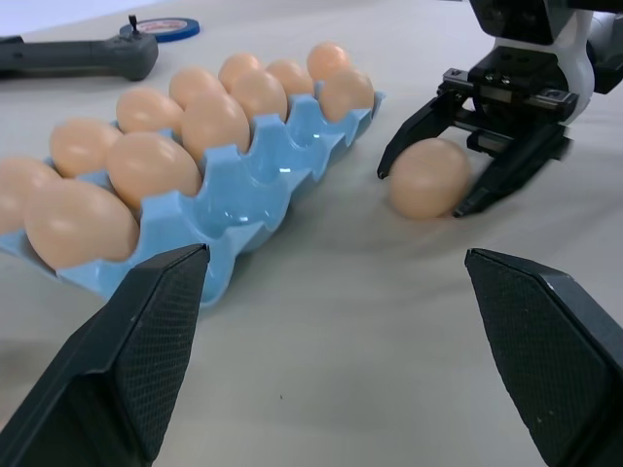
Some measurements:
Question: What distance is the surface at (x=503, y=191) from the camera at? Round it.
Answer: 8 inches

Question: how far away is the surface at (x=129, y=149) from the camera in this shot
Round it.
Answer: 7 inches

Question: From the camera, how far is the surface at (x=49, y=173)? Round it.
Answer: 7 inches

Question: Would you say the surface at (x=560, y=346) sits under 1 inch away from the camera? True or false?
Answer: False

Question: Please tell me the depth of the surface at (x=97, y=213) as seen from the camera. Round it.
Answer: 6 inches

Question: What distance is the surface at (x=514, y=381) from the camera at? Round it.
Answer: 3 inches

Question: how far away is the surface at (x=272, y=138) from the camera in this shot
Round it.
Answer: 9 inches

Question: What's the as-the-crow-flies distance from the surface at (x=514, y=381) to the surface at (x=49, y=173)? Round it.
Answer: 8 inches

